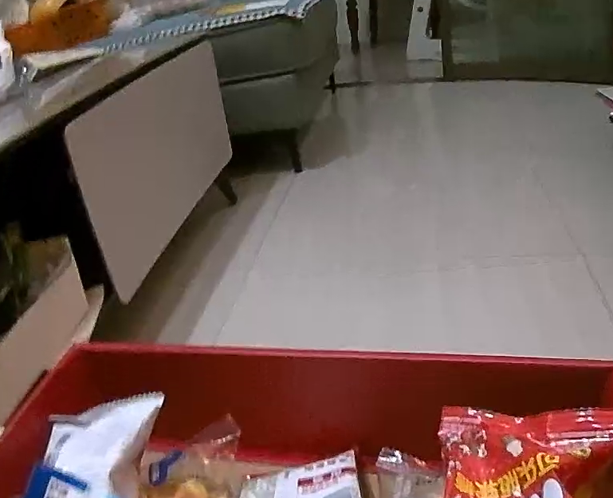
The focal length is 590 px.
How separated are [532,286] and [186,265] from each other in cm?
63.1

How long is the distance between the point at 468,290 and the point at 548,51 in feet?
5.487

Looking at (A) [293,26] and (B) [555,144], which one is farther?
(B) [555,144]

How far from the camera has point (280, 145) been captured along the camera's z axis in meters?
1.667

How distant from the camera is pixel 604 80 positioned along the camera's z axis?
209.6 centimetres

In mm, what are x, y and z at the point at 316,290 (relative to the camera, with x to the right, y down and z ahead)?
(17, 68, 974)

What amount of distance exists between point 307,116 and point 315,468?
130.9 centimetres

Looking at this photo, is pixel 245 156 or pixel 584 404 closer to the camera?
pixel 584 404

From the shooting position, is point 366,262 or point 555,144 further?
point 555,144

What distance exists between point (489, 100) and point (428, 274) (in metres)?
1.182

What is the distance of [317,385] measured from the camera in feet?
0.896

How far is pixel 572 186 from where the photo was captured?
4.008 feet

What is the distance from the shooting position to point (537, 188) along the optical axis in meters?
1.226

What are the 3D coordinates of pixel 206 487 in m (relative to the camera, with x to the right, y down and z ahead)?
(-0.048, 0.106, 0.255)

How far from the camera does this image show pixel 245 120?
4.507ft

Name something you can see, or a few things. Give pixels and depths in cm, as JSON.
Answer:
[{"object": "red box", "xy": [353, 384], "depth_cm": 26.7}, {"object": "red pack", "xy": [504, 496], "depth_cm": 18.5}]

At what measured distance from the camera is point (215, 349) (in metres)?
0.287

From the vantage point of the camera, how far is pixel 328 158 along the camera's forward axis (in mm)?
1545
